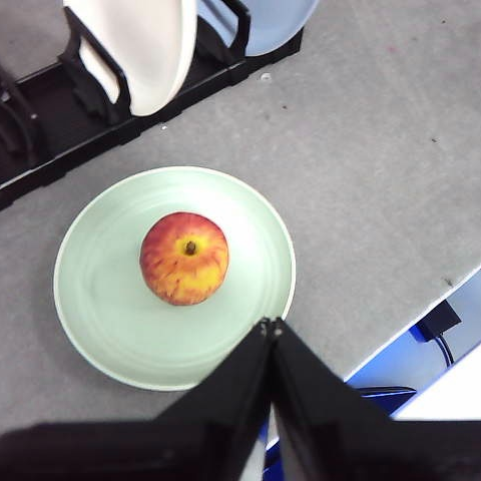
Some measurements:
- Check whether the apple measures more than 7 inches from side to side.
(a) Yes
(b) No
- b
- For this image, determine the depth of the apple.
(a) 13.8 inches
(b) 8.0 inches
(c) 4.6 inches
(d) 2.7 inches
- a
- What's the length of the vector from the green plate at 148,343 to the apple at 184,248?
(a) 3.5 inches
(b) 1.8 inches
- a
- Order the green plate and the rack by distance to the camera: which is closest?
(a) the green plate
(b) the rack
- a
